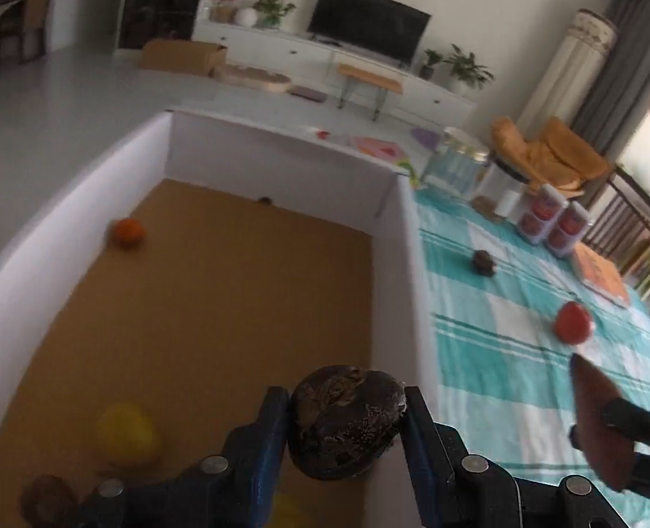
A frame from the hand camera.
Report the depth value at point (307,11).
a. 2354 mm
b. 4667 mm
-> a
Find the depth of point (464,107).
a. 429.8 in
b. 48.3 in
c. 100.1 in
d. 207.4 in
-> c
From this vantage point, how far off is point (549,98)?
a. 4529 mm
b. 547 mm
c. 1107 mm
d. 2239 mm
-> d
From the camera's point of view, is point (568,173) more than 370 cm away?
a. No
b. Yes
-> a
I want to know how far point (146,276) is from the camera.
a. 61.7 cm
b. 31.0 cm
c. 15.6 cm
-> b
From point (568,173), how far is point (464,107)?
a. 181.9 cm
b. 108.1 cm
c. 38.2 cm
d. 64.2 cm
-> b
